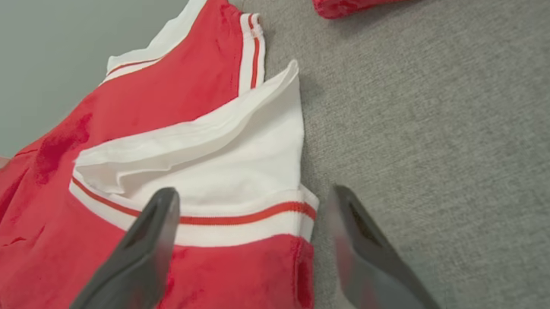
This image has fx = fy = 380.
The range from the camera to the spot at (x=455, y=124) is 13.3 cm.
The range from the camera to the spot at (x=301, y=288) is 12.7 cm.
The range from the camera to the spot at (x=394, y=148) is 14.1 cm.
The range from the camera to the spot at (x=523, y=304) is 9.9 cm.
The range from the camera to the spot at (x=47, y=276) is 19.5 cm.
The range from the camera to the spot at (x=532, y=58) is 12.9 cm.
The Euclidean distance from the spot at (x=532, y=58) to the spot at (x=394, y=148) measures 5.2 cm.
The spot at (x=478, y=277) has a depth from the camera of 10.8 cm.
